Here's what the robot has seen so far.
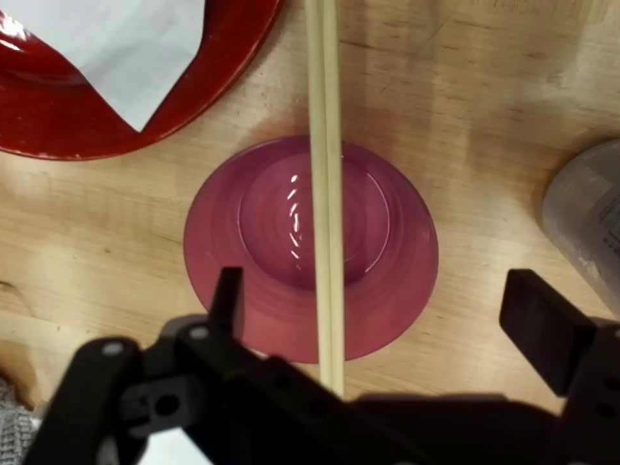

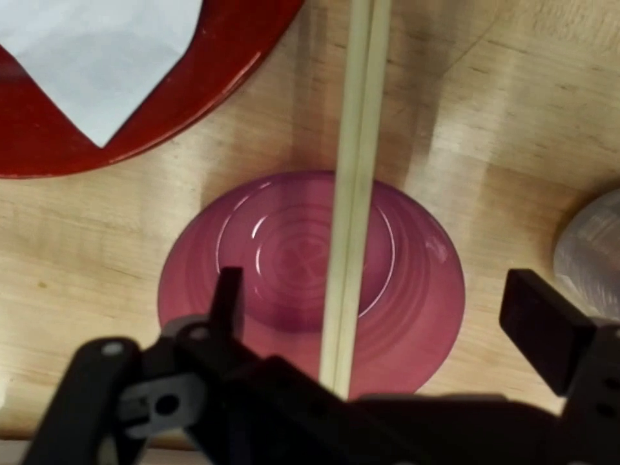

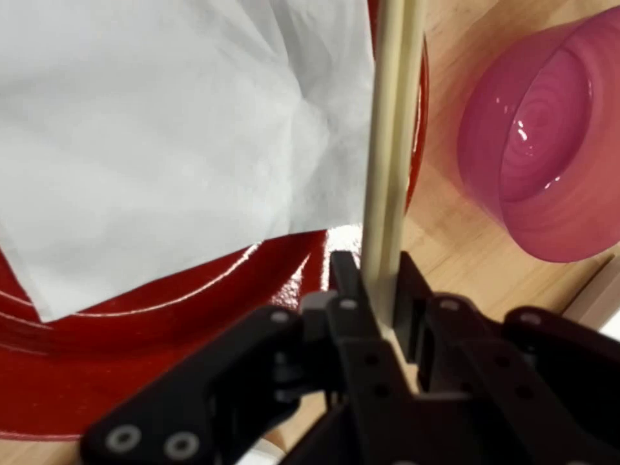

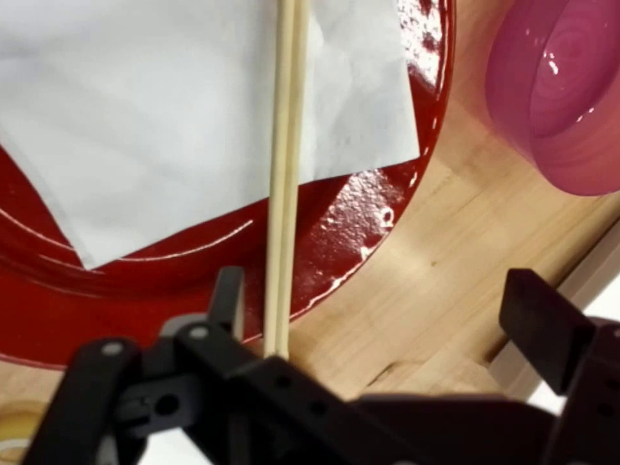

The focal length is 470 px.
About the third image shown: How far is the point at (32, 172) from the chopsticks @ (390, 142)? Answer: Roughly 5.3 inches.
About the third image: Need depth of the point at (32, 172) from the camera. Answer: About 6.9 inches from the camera.
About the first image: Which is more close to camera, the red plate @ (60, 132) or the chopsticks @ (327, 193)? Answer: The chopsticks.
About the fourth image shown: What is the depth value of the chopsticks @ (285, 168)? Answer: That's 8.2 inches.
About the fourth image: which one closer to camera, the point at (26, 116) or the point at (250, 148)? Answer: It's the point at (26, 116).
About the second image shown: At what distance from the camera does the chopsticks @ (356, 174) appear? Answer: Its depth is about 6.1 inches.
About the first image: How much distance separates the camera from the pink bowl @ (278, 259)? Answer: Close to 10.7 inches.
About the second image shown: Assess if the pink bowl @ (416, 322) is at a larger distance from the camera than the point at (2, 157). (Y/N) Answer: Y.
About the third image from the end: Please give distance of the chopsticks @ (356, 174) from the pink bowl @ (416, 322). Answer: 3.5 inches
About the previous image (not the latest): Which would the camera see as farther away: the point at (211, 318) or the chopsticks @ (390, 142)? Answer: Farther: the point at (211, 318)
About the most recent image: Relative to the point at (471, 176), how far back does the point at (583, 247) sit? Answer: Depth difference is 2.3 inches.
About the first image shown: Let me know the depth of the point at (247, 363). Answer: I'd estimate 3.8 inches.
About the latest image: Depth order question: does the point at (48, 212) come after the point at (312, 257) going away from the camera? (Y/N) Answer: N.
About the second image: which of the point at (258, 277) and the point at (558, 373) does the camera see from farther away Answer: The point at (258, 277) lies farther out.
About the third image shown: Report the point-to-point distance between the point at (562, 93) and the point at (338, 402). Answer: Close to 9.1 inches.
